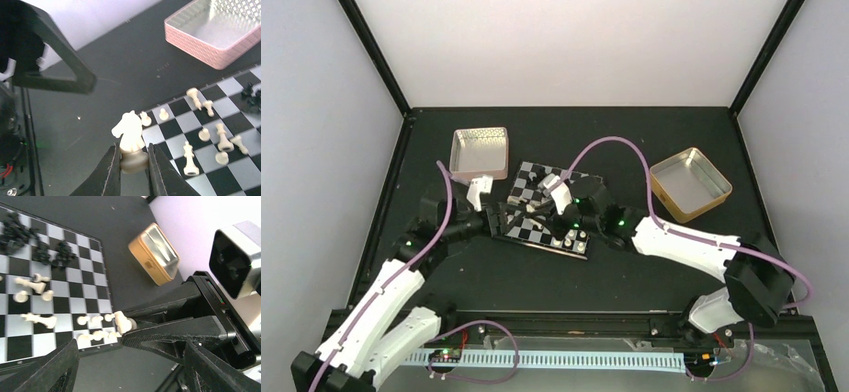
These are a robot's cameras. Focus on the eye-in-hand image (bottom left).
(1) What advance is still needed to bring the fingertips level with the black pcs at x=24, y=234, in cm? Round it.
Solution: 22 centimeters
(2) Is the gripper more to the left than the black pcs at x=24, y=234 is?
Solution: no
